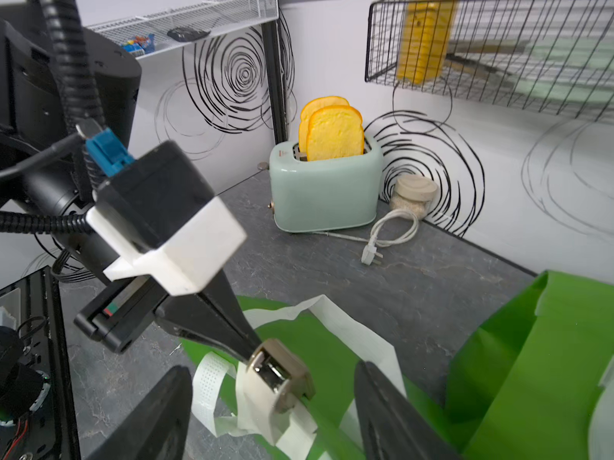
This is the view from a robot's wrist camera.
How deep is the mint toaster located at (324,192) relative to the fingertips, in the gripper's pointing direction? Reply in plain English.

The approach depth from the fingertips to the mint toaster located at (324,192) is about 0.424 meters.

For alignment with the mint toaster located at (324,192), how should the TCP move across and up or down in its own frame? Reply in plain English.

The sideways and vertical offset from the gripper's axis to the mint toaster located at (324,192) is 0.099 meters to the right and 0.080 meters down.

